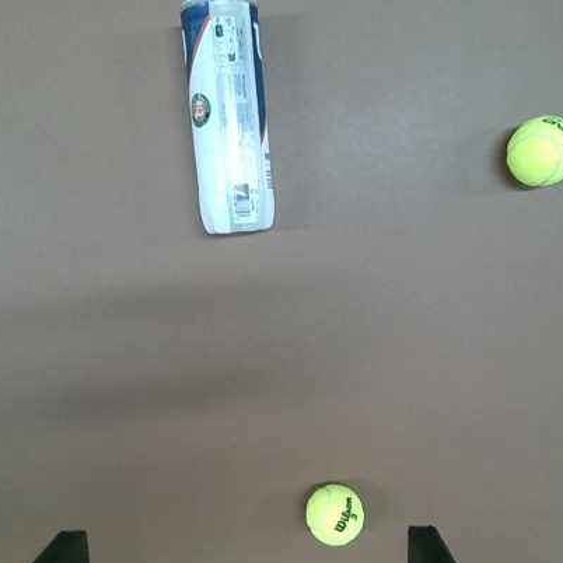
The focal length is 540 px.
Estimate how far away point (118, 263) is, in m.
0.61
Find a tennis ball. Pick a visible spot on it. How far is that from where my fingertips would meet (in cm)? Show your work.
Where the fingertips would meet: at (249, 535), depth ~ 16.4 cm
Tennis ball: at (544, 146), depth ~ 52.5 cm
Ahead = object depth - fingertip depth = 52.5 - 16.4 = 36.1 cm
Right of the fingertips ~ 26.3 cm
Down from the fingertips ~ -24.7 cm
Straight-line distance = sqrt(ahead**2 + right**2 + down**2) = sqrt(36.1**2 + 26.3**2 + (-24.7)**2) = 51.0 cm
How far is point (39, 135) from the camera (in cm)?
58.1
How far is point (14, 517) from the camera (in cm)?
69.5
